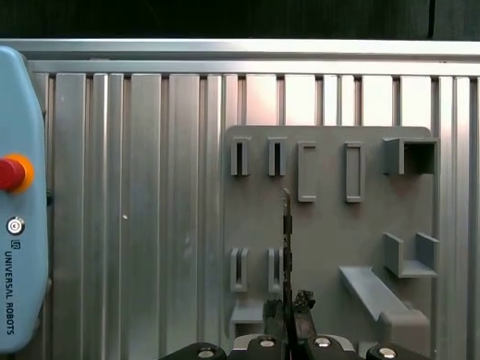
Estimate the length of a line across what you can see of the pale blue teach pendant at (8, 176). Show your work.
Actual span ≈ 28.9 cm
Edge pixels: (8, 47), (8, 353)
Span in pixels = 353 - 47 = 306 px
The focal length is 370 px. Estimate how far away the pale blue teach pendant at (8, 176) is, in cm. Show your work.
Depth = focal length * actual span / span in pixels = 370 * 28.9 / 306 = 34.9 cm
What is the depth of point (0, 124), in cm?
34.0
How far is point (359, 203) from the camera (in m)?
0.365
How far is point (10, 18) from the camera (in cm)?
122.1
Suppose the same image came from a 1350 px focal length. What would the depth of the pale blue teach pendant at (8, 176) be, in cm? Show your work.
Depth = focal length * actual span / span in pixels = 1350 * 28.9 / 306 = 127.5 cm
